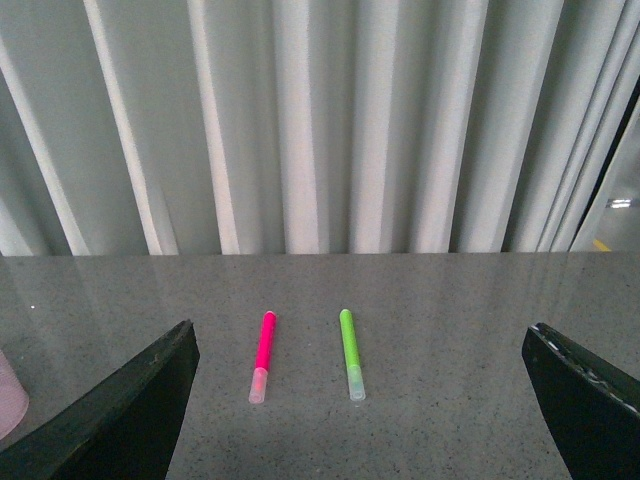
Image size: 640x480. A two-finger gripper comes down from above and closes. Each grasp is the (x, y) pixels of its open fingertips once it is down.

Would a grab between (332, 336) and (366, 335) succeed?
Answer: Yes

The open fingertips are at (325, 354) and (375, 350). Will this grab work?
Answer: Yes

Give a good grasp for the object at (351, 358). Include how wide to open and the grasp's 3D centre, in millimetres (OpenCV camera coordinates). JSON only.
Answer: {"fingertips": [[334, 353], [365, 351]], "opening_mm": 37, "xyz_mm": [35, 127, 469]}

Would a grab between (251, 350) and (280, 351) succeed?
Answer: Yes

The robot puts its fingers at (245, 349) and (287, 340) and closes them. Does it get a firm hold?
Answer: Yes

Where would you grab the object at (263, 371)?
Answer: [[249, 354], [280, 354]]

